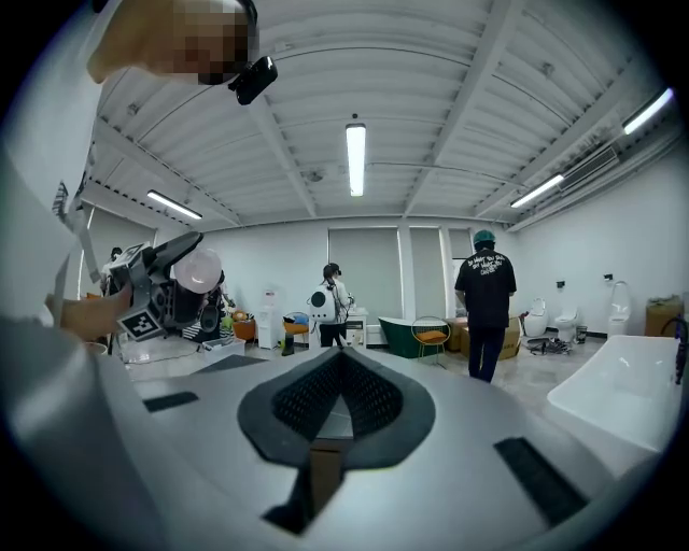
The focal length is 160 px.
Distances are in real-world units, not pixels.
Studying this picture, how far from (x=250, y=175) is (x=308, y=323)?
264.7cm

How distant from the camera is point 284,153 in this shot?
160.5cm

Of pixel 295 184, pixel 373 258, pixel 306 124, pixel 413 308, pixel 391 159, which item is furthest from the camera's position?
pixel 373 258

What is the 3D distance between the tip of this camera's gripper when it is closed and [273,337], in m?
3.395

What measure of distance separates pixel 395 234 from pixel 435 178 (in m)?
1.431

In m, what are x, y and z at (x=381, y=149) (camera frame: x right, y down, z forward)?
(0.469, -1.529, 1.748)

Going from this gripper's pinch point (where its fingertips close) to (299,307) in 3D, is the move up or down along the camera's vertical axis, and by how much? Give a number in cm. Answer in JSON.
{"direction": "down", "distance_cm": 70.5}

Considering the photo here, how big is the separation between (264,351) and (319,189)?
309.1cm

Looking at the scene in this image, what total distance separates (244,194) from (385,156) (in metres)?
2.455

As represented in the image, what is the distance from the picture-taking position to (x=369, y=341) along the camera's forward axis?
2.955 metres

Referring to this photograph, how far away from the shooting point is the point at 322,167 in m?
1.769

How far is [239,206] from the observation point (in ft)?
9.504

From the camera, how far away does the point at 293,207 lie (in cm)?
314.2

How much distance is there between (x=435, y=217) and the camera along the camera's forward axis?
10.765 ft

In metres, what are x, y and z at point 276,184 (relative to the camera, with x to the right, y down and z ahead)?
(-1.124, -1.410, 2.383)

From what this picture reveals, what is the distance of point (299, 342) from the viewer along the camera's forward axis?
3.031m

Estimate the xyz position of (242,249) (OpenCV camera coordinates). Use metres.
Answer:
(-2.405, -0.497, 3.467)

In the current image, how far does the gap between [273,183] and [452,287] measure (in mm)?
3911

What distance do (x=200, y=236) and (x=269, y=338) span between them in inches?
126.83

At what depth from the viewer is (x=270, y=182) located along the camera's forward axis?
2.315m

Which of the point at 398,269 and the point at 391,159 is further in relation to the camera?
the point at 398,269

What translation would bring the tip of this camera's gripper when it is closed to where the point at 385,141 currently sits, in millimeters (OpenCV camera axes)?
(506, -1603, 1520)

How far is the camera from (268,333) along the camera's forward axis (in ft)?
9.383

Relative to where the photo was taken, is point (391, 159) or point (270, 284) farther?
point (270, 284)

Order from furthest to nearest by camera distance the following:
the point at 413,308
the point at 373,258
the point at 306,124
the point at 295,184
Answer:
the point at 373,258 > the point at 413,308 > the point at 295,184 > the point at 306,124

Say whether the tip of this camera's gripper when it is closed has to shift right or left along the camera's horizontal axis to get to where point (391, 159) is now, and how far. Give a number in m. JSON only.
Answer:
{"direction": "right", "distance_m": 0.646}
